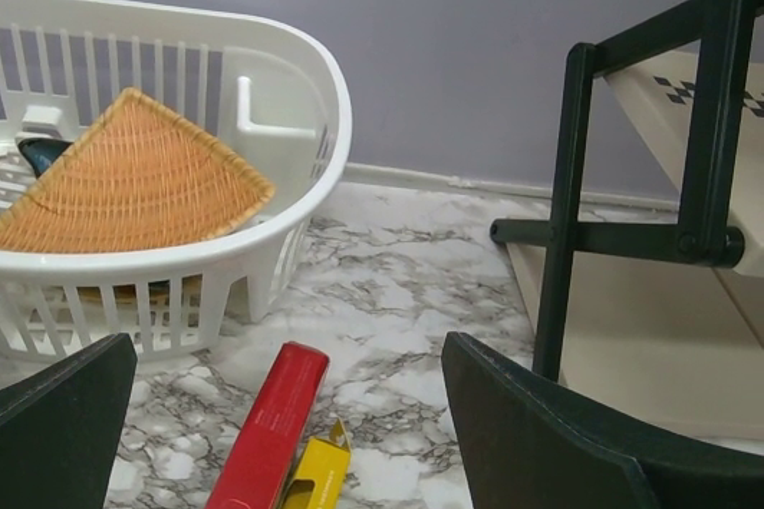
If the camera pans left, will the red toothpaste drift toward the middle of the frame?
yes
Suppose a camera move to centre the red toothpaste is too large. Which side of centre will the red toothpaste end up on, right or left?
right
